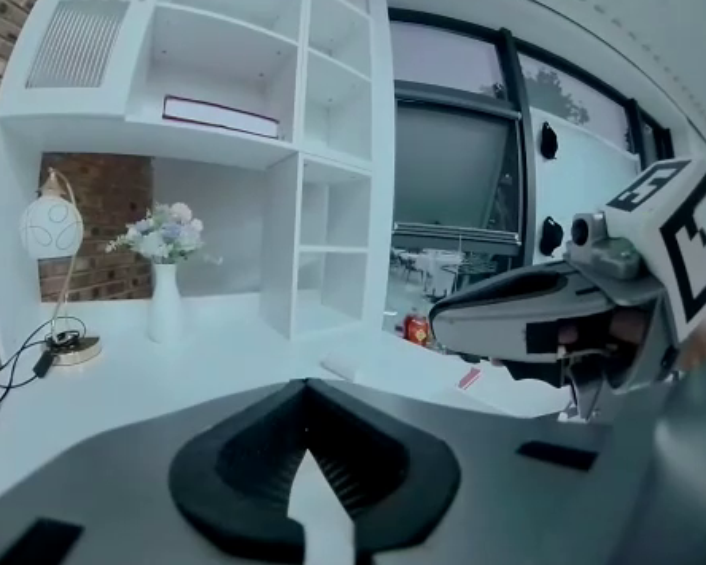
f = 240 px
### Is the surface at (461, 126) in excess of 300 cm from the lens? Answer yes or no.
no

